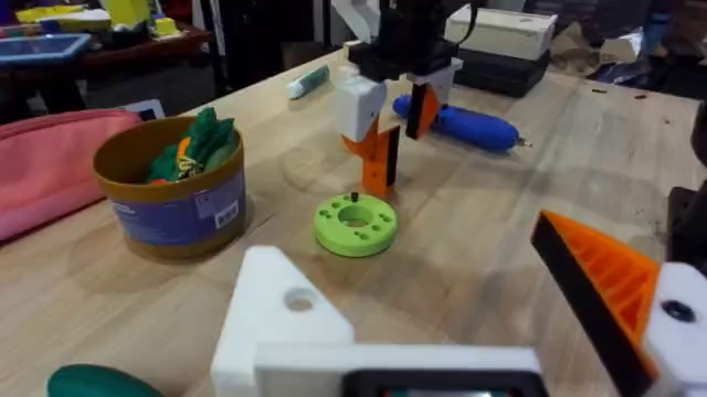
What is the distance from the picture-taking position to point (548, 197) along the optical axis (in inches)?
19.58

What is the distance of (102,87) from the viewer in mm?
3110

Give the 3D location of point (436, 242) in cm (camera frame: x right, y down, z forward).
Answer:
(9.3, 4.2, 43.1)

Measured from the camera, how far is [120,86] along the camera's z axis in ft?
10.294

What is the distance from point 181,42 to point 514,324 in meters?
1.486

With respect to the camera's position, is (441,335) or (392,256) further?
(392,256)

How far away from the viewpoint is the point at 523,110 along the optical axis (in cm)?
71.2

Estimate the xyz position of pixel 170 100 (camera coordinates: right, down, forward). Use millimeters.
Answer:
(-1302, -738, 2913)

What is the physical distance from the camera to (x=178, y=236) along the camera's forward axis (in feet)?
1.222

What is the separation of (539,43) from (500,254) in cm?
50.7

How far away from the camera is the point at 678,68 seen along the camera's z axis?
1149 mm

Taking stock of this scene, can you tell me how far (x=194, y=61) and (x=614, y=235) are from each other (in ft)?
12.797

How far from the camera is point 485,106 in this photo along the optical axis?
72.4cm

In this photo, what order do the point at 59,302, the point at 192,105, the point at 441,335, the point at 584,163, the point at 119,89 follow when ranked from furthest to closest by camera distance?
the point at 119,89 → the point at 192,105 → the point at 584,163 → the point at 59,302 → the point at 441,335

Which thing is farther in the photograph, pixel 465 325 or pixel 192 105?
pixel 192 105

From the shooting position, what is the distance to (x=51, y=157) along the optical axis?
17.55 inches

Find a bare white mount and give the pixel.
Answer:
[289, 320]

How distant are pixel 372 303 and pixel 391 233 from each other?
8.4 cm

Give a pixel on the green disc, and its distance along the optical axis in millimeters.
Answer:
[354, 224], 446 millimeters
